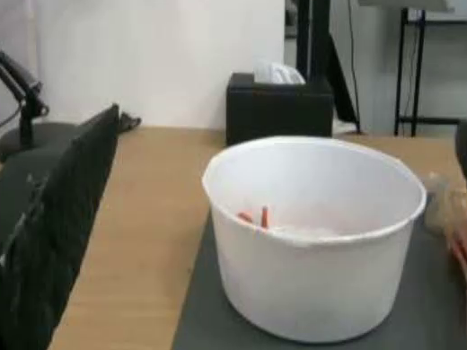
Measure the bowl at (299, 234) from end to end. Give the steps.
Actual size ~ 22.2 cm
Opposite edges: (268, 333), (331, 138)
Size in pixels = sqrt((331 - 268)**2 + (333 - 138)**2) = 205 px
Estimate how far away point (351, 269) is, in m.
0.38
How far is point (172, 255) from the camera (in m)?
0.54
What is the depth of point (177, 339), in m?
0.42
